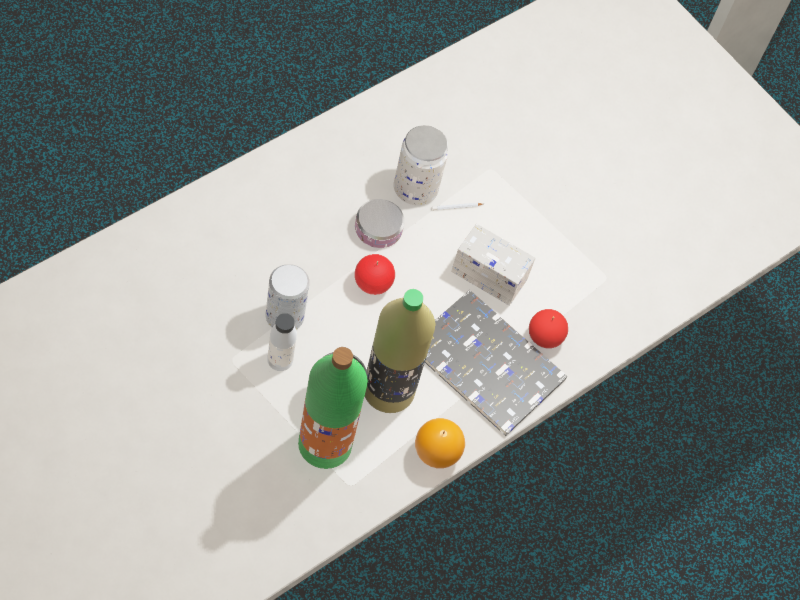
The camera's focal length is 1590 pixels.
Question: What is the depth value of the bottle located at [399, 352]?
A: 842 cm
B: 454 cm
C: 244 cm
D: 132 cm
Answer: C

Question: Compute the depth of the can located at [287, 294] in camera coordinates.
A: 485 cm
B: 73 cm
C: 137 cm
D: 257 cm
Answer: D

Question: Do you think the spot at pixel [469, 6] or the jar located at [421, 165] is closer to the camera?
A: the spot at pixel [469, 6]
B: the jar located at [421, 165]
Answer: B

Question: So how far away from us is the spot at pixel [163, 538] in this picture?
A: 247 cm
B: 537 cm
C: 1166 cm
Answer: A

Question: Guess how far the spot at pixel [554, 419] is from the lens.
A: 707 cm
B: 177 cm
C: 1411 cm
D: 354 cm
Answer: D

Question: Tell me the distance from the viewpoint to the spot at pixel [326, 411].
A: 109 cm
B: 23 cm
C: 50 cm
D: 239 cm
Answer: D

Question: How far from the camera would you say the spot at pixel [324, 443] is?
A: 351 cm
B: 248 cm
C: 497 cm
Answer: B

